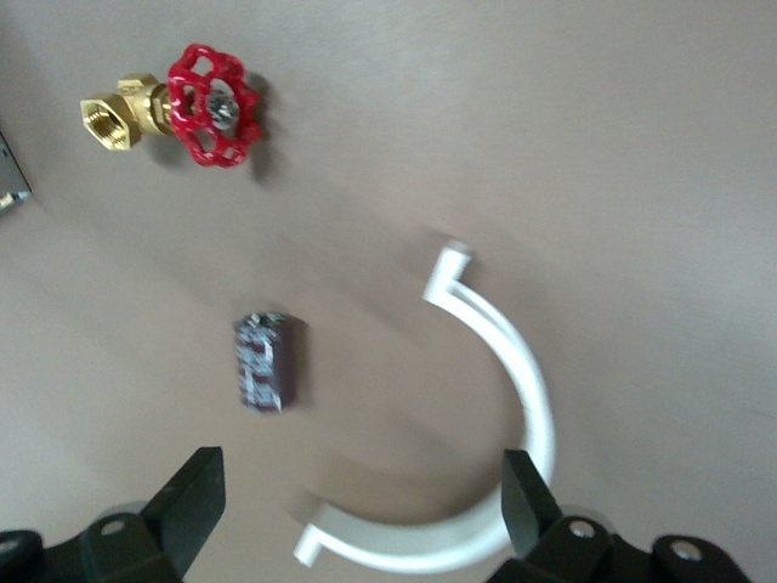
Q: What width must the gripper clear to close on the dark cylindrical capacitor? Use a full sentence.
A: A grasp on the dark cylindrical capacitor requires a jaw opening of about 3.0 centimetres.
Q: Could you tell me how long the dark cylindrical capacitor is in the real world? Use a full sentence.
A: The length of the dark cylindrical capacitor is about 5.1 centimetres.
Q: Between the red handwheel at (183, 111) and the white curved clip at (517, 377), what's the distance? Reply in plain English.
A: Straight-line distance, the red handwheel to the white curved clip: 17.8 centimetres.
